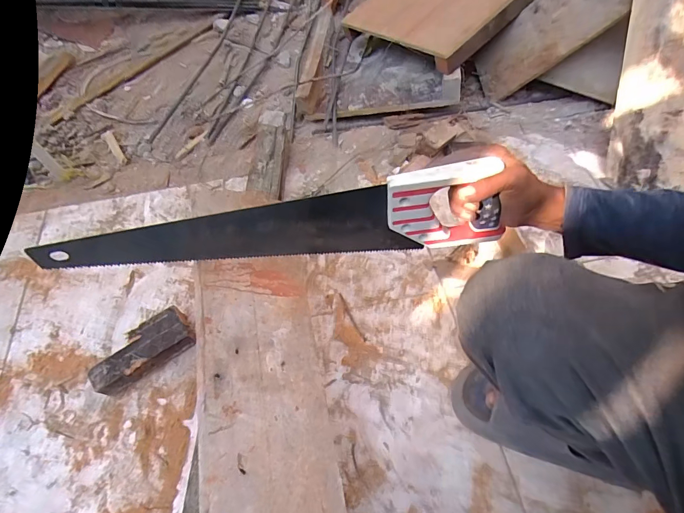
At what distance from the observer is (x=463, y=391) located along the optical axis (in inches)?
22.35

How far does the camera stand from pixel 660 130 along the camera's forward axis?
0.71m

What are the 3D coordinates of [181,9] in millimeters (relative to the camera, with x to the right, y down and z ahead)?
(-587, -904, 1381)

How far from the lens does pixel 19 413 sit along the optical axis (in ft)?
2.06

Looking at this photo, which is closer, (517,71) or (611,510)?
(611,510)

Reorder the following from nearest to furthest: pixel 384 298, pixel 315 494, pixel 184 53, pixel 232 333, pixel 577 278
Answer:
pixel 577 278
pixel 315 494
pixel 232 333
pixel 384 298
pixel 184 53

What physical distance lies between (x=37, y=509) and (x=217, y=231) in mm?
522

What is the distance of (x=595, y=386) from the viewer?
0.948 ft

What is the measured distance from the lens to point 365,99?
100.7cm

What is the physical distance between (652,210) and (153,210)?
875 millimetres

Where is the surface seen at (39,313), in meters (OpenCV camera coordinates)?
(-0.582, 0.110, 0.725)

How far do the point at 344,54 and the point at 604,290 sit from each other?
1.04 m

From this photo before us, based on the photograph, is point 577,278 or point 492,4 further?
point 492,4

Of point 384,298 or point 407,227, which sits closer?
point 407,227

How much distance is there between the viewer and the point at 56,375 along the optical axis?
2.159 ft

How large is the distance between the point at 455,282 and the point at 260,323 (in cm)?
38.1

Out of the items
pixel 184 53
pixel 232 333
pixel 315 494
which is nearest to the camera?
pixel 315 494

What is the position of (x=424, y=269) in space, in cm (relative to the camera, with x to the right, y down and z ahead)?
(15.9, 2.4, 72.5)

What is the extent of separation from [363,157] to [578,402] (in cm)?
70.6

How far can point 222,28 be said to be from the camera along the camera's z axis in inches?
51.81

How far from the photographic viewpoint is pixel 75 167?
0.98 m

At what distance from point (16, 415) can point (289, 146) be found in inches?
29.25

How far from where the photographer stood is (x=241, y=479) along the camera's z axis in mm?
410
